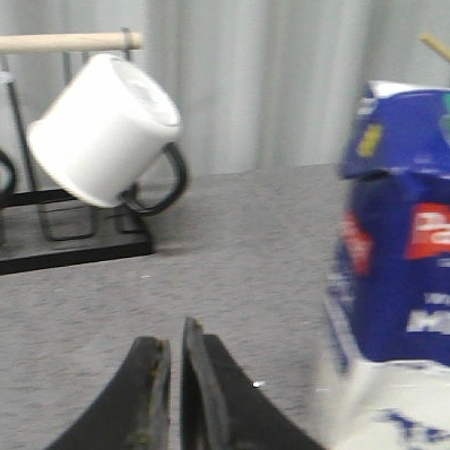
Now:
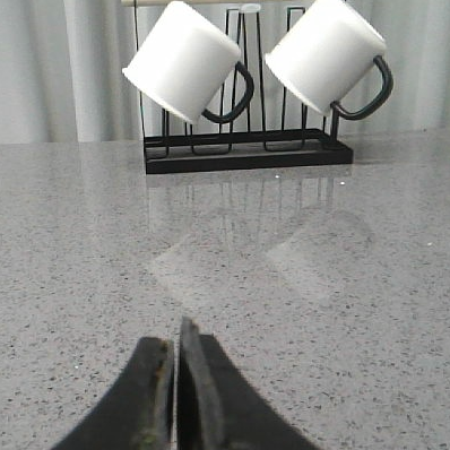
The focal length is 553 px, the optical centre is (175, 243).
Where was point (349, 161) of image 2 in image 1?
[150, 251]
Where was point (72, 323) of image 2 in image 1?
out of view
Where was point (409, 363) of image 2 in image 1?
out of view
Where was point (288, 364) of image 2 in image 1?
out of view
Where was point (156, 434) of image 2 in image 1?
on the gripper
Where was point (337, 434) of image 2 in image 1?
out of view
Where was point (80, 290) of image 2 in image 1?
out of view
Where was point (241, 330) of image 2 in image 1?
out of view
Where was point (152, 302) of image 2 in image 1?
out of view
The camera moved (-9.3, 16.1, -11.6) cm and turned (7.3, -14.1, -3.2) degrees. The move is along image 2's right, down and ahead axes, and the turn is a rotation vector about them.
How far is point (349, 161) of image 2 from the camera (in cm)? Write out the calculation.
Match in image 1: (150, 251)
Lens distortion: small
Corrected for the turn = (150, 251) rotated by (-7.3, 14.1, 3.2) degrees = (286, 326)
Shift in y = 326 − 161 = 165 px
Pixels from centre = 326 − 243 = 83 px
Depth = (focal length × move down − pixels from centre × move ahead) ÷ shift = (553 × 16.1 − 83 × (-11.6)) ÷ 165 = (8903.3 − (-962.8)) ÷ 165 = 9866.1 ÷ 165 = 59.8 cm
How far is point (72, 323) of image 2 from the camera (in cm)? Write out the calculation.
Match in image 1: out of view, so can't triangulate
Depth ≈ 31.1 cm
